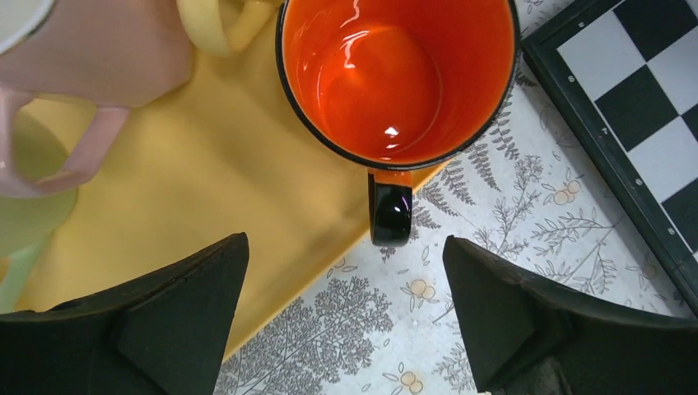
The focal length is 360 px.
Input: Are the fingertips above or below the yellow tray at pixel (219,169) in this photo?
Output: In the photo, the fingertips are below the yellow tray at pixel (219,169).
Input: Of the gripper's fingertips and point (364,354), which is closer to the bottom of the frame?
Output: Point (364,354) is closer to the bottom edge than the gripper's fingertips.
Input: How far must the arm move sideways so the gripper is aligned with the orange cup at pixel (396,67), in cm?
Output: Maybe 2.8 centimetres right.
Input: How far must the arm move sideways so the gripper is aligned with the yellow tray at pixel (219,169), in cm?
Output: Maybe 7.6 centimetres left.
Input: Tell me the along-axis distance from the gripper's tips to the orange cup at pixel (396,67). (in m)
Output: 0.108 metres forward.
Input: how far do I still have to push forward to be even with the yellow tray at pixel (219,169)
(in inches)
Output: About 2.7 inches along the axis.
